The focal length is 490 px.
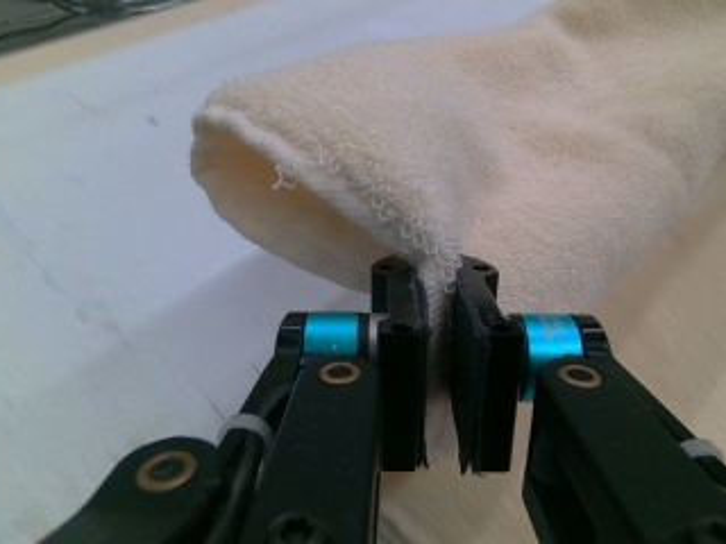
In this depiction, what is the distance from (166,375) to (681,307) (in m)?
0.218

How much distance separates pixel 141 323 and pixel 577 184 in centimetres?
17.2

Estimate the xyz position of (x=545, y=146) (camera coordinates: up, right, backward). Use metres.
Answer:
(0.046, 0.066, -0.176)

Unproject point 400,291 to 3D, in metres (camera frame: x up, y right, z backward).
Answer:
(-0.004, 0.007, -0.094)

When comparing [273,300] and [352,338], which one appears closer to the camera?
[352,338]

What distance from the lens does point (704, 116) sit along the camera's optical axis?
188mm

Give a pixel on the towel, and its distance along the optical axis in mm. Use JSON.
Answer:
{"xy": [581, 137], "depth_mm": 178}

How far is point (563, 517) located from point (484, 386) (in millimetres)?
22

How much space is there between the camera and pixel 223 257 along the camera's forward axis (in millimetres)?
223

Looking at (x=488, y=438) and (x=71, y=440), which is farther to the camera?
(x=71, y=440)

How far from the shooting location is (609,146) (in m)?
0.175

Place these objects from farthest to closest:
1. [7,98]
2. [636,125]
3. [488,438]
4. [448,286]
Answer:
[7,98] → [636,125] → [448,286] → [488,438]

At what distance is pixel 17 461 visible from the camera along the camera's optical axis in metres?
0.164

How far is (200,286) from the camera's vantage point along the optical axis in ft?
0.696

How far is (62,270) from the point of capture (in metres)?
0.216

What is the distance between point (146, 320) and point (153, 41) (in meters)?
0.241

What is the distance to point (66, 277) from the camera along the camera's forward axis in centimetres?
21.3

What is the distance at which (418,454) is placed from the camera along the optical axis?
0.085m
